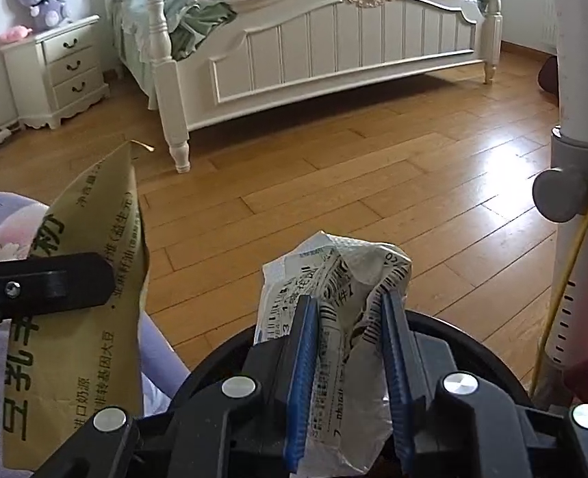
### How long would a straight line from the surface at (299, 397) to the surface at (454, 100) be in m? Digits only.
2.18

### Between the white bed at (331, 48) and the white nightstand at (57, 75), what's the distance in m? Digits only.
1.73

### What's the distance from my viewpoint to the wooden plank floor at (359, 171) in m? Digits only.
1.44

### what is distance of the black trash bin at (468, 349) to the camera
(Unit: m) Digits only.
0.30

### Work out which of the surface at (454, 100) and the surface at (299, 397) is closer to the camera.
surface at (299, 397)

